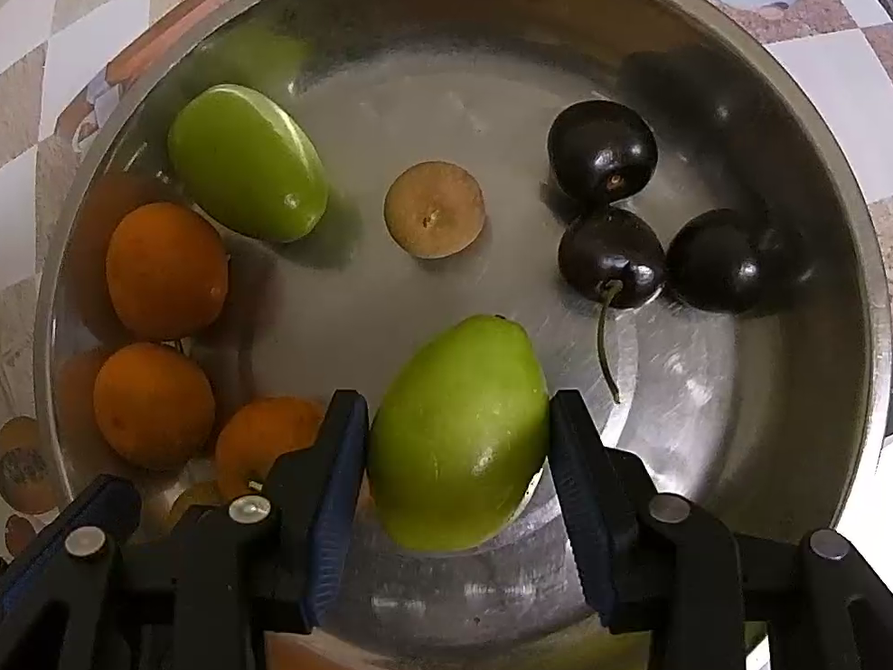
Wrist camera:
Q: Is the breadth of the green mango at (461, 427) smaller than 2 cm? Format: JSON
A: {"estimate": false}
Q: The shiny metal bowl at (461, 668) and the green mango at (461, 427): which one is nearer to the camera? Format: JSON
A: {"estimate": "green mango"}
